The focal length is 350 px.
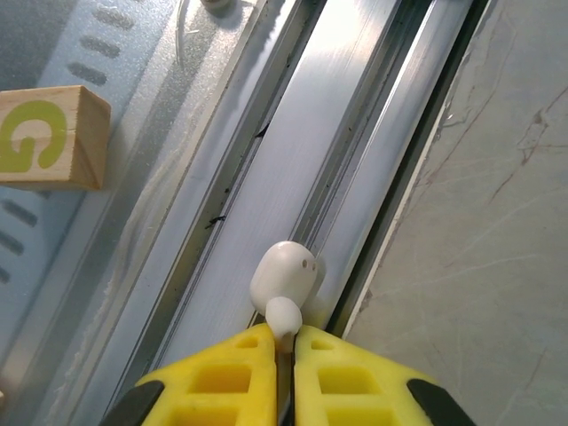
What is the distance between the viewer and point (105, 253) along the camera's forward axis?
112mm

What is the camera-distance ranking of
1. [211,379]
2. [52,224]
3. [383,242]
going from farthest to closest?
[52,224]
[383,242]
[211,379]

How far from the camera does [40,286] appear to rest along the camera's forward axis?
11.7 centimetres

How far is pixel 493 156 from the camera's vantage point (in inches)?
3.59

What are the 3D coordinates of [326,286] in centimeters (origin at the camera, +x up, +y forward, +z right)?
(-2.0, 9.6, 1.3)

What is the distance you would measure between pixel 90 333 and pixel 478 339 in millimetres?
112

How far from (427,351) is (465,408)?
0.016m

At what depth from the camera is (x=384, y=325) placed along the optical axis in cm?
9.2

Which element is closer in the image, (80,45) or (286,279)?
(286,279)

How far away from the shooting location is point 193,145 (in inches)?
4.33

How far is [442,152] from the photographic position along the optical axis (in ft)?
0.309

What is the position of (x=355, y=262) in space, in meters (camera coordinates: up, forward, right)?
(-0.013, 0.096, 0.021)

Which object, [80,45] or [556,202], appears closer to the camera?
[556,202]

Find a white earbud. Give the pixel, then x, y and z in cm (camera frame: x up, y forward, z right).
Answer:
[285, 276], at (-1.6, 9.1, 0.1)

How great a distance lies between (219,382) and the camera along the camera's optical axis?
0.235 ft

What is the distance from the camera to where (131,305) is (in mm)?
108

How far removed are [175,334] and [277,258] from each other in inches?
1.60

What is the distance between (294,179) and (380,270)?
35mm
